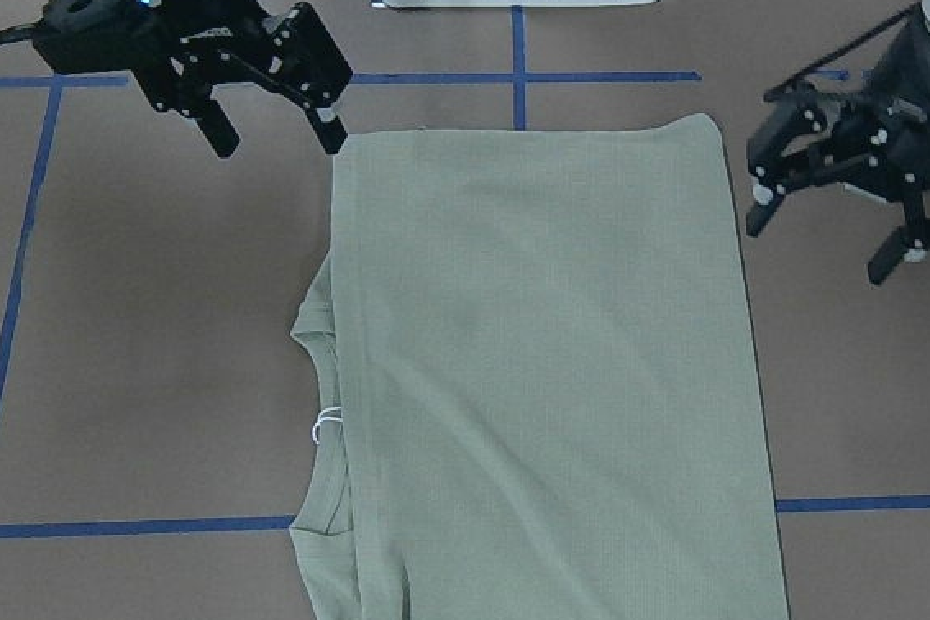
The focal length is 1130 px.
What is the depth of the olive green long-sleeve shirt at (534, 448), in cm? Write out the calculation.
Endpoints: (301, 465), (767, 430)
Actual span ≈ 35.0 cm
Span in pixels = √((767 − 301)² + (465 − 430)²) = 467 px
Distance = focal length × actual span ÷ span in pixels = 1130 × 35.0 ÷ 467 = 84.7 cm
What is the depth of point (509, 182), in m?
0.929
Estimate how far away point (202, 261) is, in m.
0.915
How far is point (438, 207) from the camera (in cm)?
92.4
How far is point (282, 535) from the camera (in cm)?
82.0
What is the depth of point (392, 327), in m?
0.879
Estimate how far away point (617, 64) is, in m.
1.010
